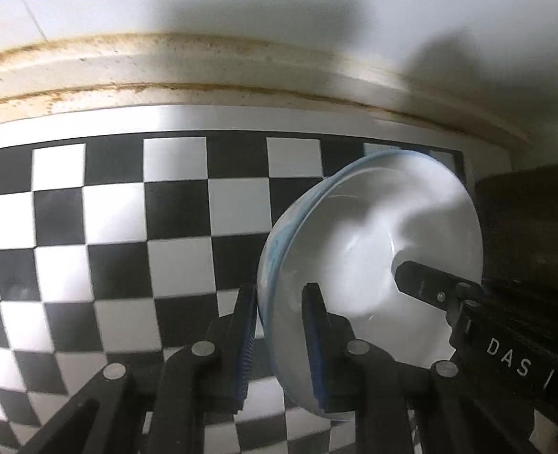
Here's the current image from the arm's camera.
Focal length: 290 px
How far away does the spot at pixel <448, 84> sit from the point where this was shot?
roughly 0.207 metres
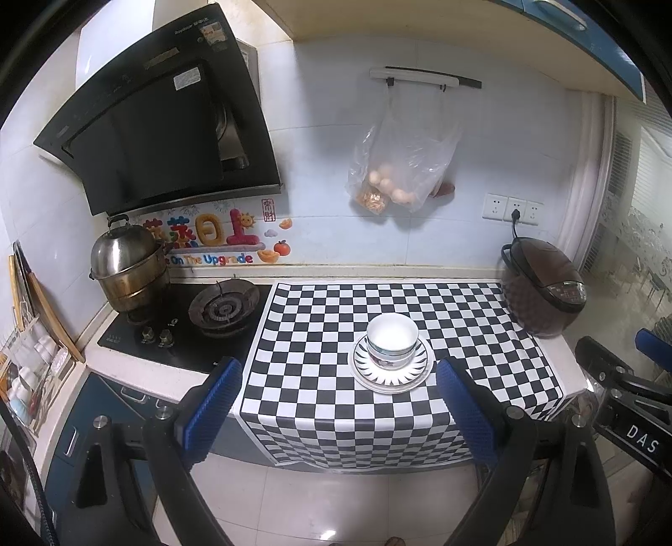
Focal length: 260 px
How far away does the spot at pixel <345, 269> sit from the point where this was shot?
roughly 0.939 metres
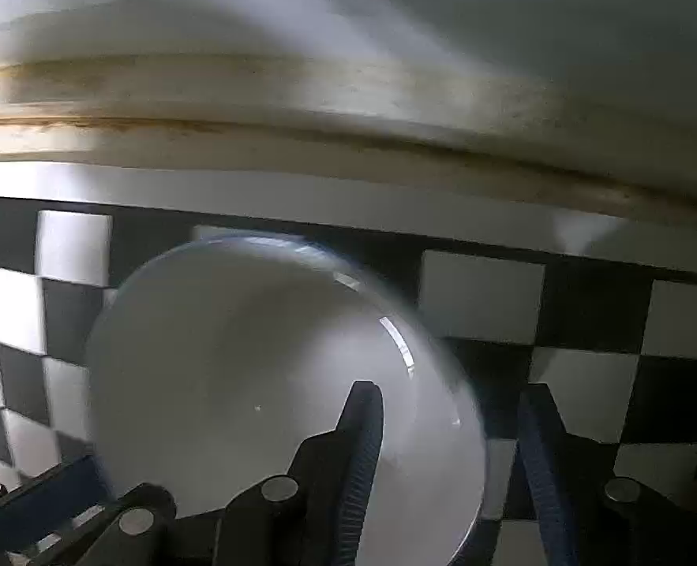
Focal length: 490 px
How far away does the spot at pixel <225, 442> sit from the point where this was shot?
roughly 0.184 metres
